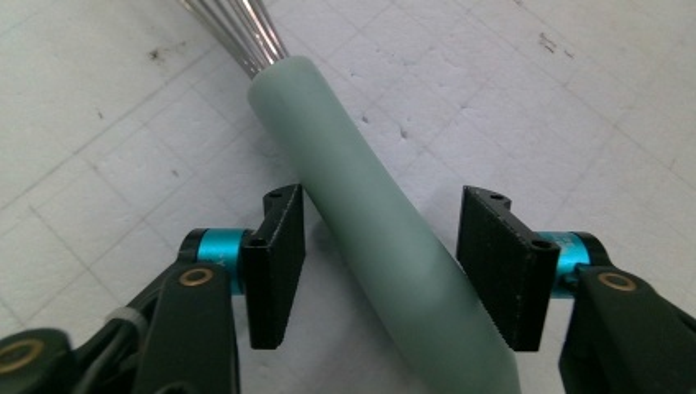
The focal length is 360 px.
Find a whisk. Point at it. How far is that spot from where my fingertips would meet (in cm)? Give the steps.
Where the fingertips would meet: at (378, 220), depth ≈ 11.4 cm
Whisk: at (416, 286), depth ≈ 7.6 cm
Ahead = object depth - fingertip depth = 7.6 - 11.4 = -3.8 cm
Right of the fingertips ≈ 0.5 cm
Down from the fingertips ≈ 1.2 cm
Total distance = √(ahead² + right² + down²) = √((-3.8)² + 0.5² + 1.2²) = 4.0 cm
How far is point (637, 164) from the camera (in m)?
0.129
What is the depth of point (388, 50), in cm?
13.2
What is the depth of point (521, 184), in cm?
12.2
